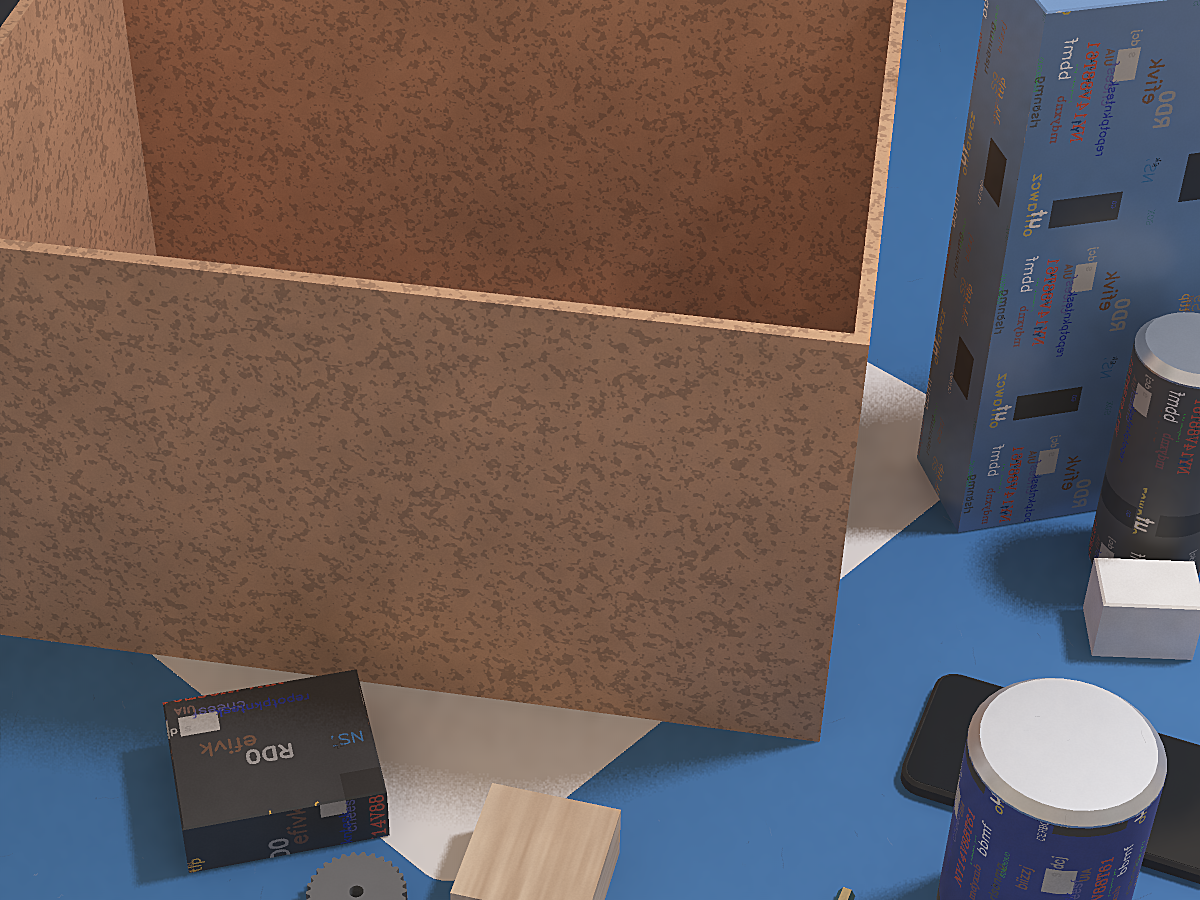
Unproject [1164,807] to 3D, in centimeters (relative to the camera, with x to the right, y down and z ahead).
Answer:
(23.9, 15.1, 93.8)

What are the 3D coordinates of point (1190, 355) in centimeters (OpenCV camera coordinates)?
(25.8, -4.1, 97.0)

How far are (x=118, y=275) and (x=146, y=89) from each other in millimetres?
326

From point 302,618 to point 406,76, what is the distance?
1.019 ft

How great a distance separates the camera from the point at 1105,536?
3.404 feet

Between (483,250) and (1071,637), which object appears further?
(483,250)

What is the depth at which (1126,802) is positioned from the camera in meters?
0.807

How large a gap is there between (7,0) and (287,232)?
270mm

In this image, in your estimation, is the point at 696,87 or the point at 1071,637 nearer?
the point at 1071,637

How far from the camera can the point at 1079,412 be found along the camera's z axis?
3.427 ft

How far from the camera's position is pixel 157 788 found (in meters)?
0.945

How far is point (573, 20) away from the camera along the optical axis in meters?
1.097

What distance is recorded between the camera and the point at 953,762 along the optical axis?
37.58 inches

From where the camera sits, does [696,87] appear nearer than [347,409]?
No

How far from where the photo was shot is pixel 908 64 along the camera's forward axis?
1414mm

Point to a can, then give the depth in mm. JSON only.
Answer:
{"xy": [1155, 450], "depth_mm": 988}

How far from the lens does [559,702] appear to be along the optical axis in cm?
98.3

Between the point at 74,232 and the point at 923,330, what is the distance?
0.449 meters

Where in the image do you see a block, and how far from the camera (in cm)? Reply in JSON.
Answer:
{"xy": [1143, 608], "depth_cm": 99.4}
